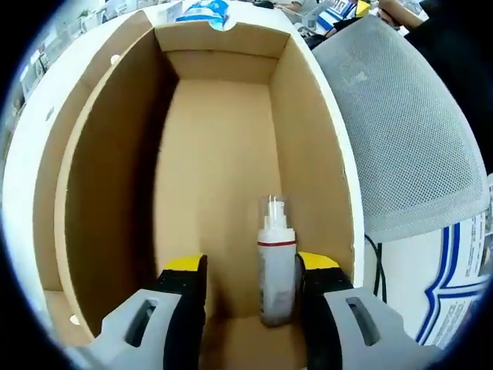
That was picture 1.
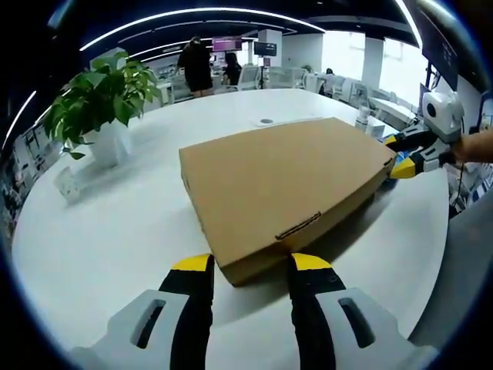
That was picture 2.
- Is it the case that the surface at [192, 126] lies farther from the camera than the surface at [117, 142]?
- yes
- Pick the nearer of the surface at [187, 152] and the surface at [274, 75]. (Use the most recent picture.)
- the surface at [187, 152]
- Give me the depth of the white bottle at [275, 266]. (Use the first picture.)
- 11.3 centimetres
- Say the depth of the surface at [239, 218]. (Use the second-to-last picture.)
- 14.8 centimetres
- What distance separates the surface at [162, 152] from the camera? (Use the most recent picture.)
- 36.5 centimetres
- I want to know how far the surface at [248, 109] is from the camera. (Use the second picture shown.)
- 60.3 centimetres
